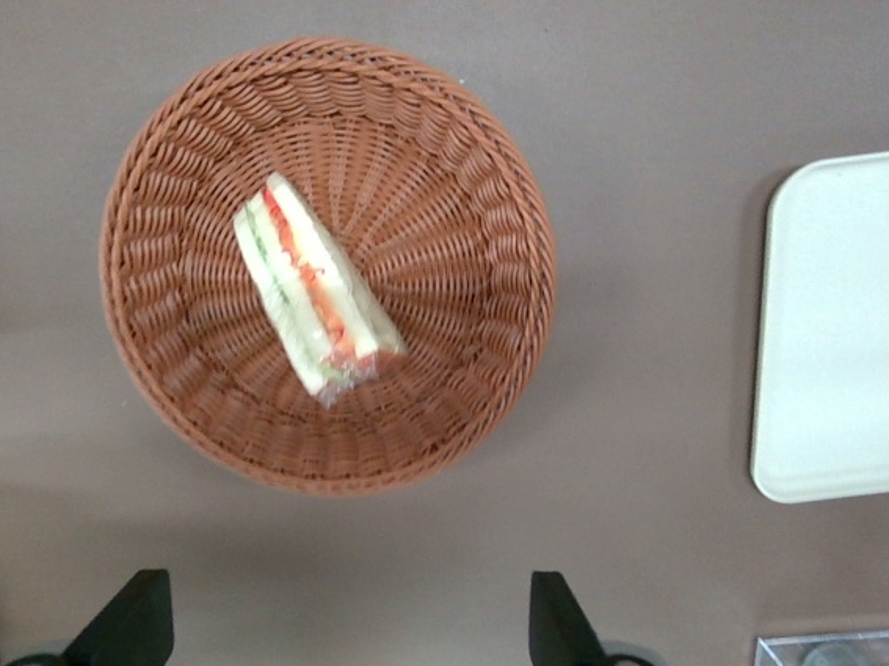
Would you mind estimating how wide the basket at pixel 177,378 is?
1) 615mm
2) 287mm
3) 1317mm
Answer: 2
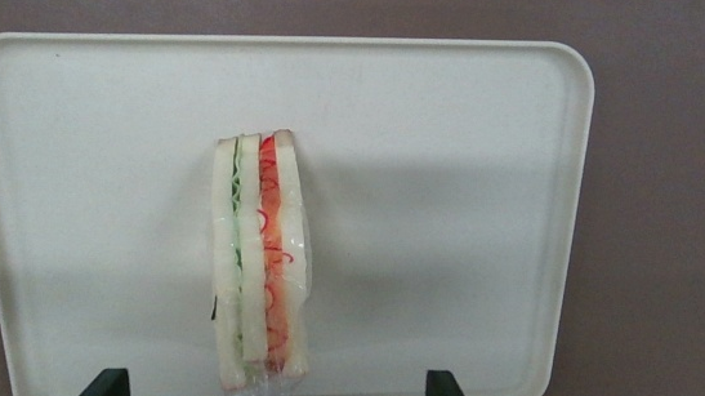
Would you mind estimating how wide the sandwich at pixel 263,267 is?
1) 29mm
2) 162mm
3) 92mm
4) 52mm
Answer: 4
